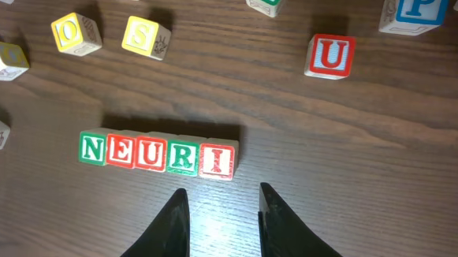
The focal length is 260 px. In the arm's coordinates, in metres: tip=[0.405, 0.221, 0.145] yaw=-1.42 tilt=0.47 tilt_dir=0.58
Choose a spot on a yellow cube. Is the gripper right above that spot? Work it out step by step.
Yellow cube: pixel (77, 43)
Spot straight below the gripper: (250, 150)
Offset right in the image ≈ -0.160 m
Offset up in the image ≈ 0.101 m
Image right, in the arm's axes = (cos(yaw), sin(yaw)) = (cos(-1.42), sin(-1.42)) = (0.150, -0.989)
Image up, in the arm's axes = (-sin(yaw), cos(yaw)) = (0.989, 0.150)
Move = offset right × image right + offset up × image up = -0.160 × (0.150, -0.989) + 0.101 × (0.989, 0.150) = (0.076, 0.173) m
New position = tip + move = (0.405, 0.221) + (0.076, 0.173) = (0.481, 0.394) m
Distance to move = √(0.076² + 0.173²) = 0.189 m
Lined up (within 0.02 m)? 0.189 ≥ 0.02, so no
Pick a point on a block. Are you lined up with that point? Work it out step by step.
Block: pixel (415, 5)
Spot straight below the gripper: (250, 150)
Offset right in the image ≈ 0.121 m
Offset up in the image ≈ 0.112 m
Image right, in the arm's axes = (cos(yaw), sin(yaw)) = (cos(-1.42), sin(-1.42)) = (0.150, -0.989)
Image up, in the arm's axes = (-sin(yaw), cos(yaw)) = (0.989, 0.150)
Move = offset right × image right + offset up × image up = 0.121 × (0.150, -0.989) + 0.112 × (0.989, 0.150) = (0.129, -0.103) m
New position = tip + move = (0.405, 0.221) + (0.129, -0.103) = (0.534, 0.118) m
Distance to move = √(0.129² + (-0.103)²) = 0.165 m
Lined up (within 0.02 m)? 0.165 ≥ 0.02, so no
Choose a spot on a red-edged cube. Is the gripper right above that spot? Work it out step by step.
Red-edged cube: pixel (331, 48)
Spot straight below the gripper: (250, 150)
Offset right in the image ≈ 0.064 m
Offset up in the image ≈ 0.084 m
Image right, in the arm's axes = (cos(yaw), sin(yaw)) = (cos(-1.42), sin(-1.42)) = (0.150, -0.989)
Image up, in the arm's axes = (-sin(yaw), cos(yaw)) = (0.989, 0.150)
Move = offset right × image right + offset up × image up = 0.064 × (0.150, -0.989) + 0.084 × (0.989, 0.150) = (0.093, -0.051) m
New position = tip + move = (0.405, 0.221) + (0.093, -0.051) = (0.498, 0.170) m
Distance to move = √(0.093² + (-0.051)²) = 0.106 m
Lined up (within 0.02 m)? 0.106 ≥ 0.02, so no
